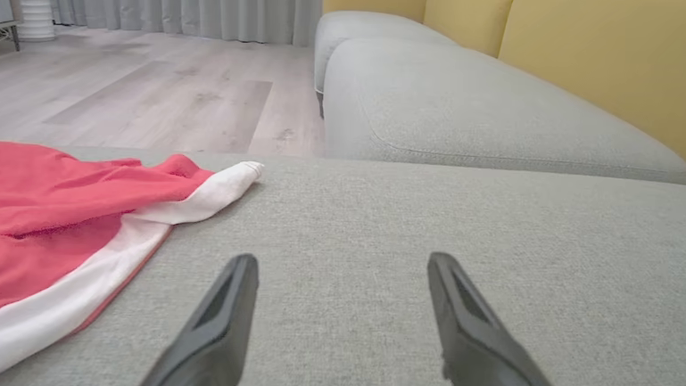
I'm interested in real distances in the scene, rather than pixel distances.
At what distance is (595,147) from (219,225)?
0.618m

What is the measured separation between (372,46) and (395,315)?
117.3 centimetres

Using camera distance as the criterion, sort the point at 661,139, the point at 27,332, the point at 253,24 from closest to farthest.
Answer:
the point at 27,332, the point at 661,139, the point at 253,24

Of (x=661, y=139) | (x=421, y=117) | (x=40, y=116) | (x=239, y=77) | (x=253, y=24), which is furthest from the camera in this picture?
(x=253, y=24)

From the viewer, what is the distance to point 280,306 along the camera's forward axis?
0.231 metres

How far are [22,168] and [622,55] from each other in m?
1.118

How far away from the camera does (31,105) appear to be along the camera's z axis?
166.9 centimetres

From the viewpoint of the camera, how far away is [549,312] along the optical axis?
9.64 inches

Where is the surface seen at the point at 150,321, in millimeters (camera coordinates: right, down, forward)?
(-98, 65, 215)

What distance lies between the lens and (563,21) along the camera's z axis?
1238 mm

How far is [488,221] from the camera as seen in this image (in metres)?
0.335

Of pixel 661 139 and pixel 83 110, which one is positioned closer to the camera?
pixel 661 139

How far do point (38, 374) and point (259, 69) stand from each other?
2580 millimetres

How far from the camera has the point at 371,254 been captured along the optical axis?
0.280m

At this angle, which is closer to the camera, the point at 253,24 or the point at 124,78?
the point at 124,78

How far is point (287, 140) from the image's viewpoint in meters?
1.587

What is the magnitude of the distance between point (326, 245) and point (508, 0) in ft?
5.362

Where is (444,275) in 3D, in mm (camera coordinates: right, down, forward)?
(23, 19, 97)

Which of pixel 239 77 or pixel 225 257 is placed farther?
pixel 239 77

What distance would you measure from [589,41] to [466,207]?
0.989m

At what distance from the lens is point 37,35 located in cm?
275.3

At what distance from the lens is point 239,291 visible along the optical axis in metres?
0.090

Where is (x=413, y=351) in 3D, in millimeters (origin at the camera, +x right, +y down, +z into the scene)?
(35, 79, 212)
